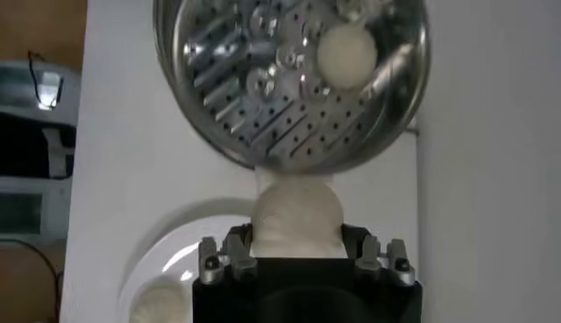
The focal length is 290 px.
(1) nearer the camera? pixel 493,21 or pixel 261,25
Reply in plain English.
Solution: pixel 261,25
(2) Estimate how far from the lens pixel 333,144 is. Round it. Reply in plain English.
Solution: Approximately 0.36 m.
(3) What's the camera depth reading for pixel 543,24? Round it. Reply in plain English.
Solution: Its depth is about 0.35 m.
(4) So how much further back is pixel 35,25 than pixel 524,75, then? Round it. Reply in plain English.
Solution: By about 0.73 m.
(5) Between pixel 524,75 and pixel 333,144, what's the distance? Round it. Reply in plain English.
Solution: Straight line: 0.27 m.
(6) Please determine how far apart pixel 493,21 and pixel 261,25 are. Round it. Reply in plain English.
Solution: About 0.34 m, straight-line.
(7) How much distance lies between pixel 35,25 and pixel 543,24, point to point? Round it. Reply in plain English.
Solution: Approximately 1.52 m.
